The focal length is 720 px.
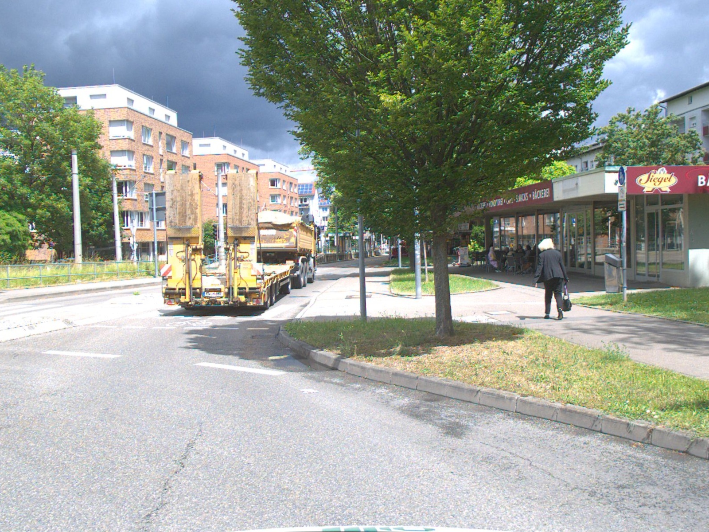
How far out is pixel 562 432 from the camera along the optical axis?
6.33m

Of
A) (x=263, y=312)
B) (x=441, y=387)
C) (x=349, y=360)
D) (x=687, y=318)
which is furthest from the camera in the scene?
(x=263, y=312)

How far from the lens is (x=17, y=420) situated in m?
7.27

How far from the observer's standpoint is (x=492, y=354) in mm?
9444

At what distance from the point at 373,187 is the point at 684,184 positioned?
13820 millimetres

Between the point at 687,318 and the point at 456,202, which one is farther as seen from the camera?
the point at 687,318

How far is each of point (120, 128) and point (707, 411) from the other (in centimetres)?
6901

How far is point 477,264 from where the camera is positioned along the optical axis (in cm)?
4344

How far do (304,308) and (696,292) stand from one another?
10.1 m

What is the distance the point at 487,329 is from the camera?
12.4 m

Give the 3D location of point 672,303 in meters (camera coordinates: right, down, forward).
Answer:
(6.54, 0.74, 14.83)

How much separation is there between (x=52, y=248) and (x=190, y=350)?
5533cm

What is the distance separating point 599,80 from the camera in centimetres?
969

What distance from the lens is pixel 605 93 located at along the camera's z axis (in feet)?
30.9

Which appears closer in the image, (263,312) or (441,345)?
(441,345)

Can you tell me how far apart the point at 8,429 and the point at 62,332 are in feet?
27.2

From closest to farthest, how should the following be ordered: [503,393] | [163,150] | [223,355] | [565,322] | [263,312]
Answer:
[503,393], [223,355], [565,322], [263,312], [163,150]

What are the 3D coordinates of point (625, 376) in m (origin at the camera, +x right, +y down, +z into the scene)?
(2.97, 1.15, 7.88)

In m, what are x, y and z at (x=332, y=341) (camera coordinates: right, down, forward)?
(-0.35, 1.13, 11.26)

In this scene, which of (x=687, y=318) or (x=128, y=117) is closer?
(x=687, y=318)

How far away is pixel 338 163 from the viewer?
10.8 m

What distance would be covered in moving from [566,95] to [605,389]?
415 cm

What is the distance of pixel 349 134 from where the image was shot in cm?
1060
